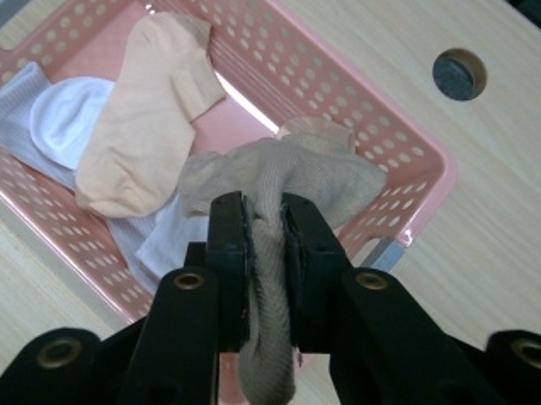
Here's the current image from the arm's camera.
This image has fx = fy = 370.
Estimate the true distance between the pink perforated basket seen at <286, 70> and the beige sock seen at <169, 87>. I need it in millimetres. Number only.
97
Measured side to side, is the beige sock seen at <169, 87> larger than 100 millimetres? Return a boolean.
False
